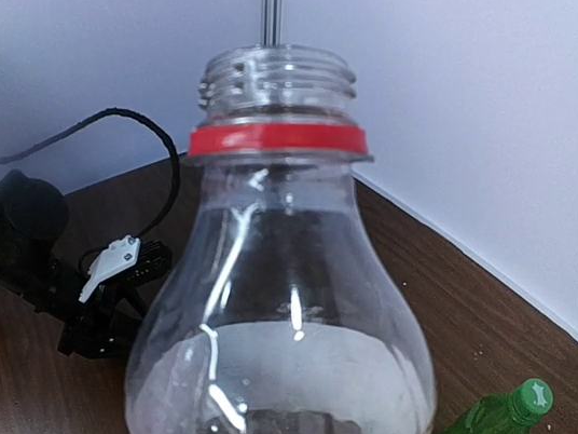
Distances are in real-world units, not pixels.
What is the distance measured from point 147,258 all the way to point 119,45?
47.2 cm

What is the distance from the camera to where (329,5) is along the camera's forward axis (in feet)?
1.99

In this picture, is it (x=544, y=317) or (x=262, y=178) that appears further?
(x=544, y=317)

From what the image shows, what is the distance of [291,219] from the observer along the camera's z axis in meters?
0.07

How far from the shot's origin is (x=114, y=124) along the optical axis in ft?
2.10

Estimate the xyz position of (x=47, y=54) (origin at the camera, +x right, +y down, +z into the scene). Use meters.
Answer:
(-0.406, -0.277, 0.484)

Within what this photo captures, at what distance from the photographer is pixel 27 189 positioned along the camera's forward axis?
24.0cm

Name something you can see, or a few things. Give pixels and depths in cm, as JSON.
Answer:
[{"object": "bare-necked red-label bottle", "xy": [281, 317], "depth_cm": 6.4}, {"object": "green bottle", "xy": [487, 432], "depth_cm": 21.8}]

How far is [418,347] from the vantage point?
0.07 metres

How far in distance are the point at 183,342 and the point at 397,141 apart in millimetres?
602

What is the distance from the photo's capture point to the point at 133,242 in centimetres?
31.4

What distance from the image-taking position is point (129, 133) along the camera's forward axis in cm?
67.2

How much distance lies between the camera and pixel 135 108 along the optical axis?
65.3cm

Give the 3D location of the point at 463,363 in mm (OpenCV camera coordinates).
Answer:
(213, 177, 387)

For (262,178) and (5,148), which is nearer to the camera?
(262,178)

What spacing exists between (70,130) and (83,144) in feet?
0.14

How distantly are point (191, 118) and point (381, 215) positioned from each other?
44.7cm

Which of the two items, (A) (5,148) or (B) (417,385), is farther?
(A) (5,148)
